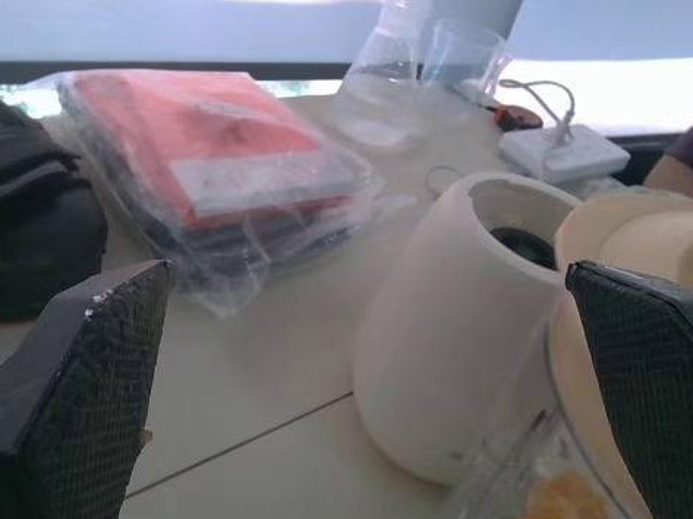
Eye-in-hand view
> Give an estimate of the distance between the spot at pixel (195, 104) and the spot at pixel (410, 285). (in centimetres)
26.3 cm
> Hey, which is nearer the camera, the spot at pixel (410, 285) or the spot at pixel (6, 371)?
the spot at pixel (6, 371)
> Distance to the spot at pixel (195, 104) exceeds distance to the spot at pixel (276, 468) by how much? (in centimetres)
14.2 cm
